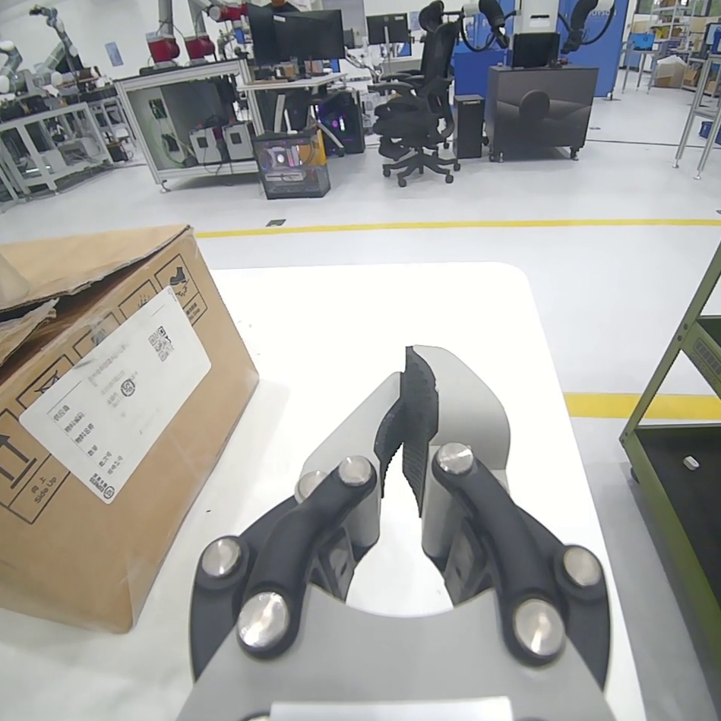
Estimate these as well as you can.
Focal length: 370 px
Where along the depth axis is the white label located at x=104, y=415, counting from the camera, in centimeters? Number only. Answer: 20.6
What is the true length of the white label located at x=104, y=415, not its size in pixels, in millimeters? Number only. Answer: 120
